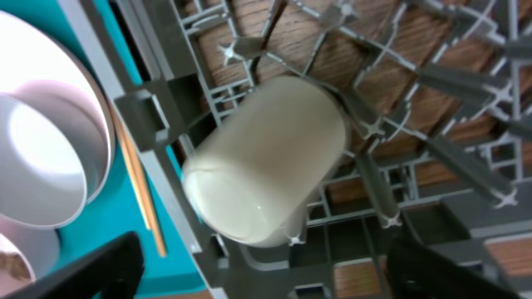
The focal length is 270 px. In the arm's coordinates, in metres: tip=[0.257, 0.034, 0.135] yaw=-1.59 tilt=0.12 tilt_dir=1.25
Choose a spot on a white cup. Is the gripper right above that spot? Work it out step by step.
White cup: pixel (258, 169)
Going straight down, the gripper lands at: (269, 208)
Gap right in the picture: about -0.005 m
Gap up in the picture: about 0.016 m
Picture right, in the arm's axes = (cos(yaw), sin(yaw)) = (cos(-1.59), sin(-1.59)) = (-0.019, -1.000)
Picture up, in the arm's axes = (-sin(yaw), cos(yaw)) = (1.000, -0.019)
Move = gap right * picture right + gap up * picture up = -0.005 * (-0.019, -1.000) + 0.016 * (1.000, -0.019) = (0.016, 0.005) m
Goal = tip + move = (0.257, 0.034) + (0.016, 0.005) = (0.273, 0.039) m
Distance to move = sqrt(0.016^2 + 0.005^2) = 0.017 m
Lined up (within 0.02 m)? 0.017 < 0.02, so yes
